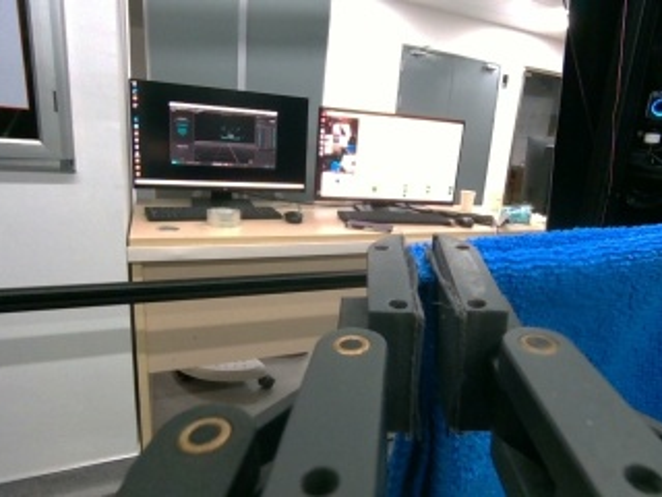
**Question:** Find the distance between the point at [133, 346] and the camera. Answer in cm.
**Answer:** I'd say 131.1 centimetres.

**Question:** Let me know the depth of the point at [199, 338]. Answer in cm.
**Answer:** It's 140.1 centimetres away.

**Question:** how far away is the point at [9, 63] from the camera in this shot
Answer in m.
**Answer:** Its depth is about 1.034 metres.

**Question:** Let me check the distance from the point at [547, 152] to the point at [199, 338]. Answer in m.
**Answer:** ~1.863 metres

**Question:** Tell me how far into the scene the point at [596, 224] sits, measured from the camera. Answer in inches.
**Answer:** Depth: 53.7 inches.

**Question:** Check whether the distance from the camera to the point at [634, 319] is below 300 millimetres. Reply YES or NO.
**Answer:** YES

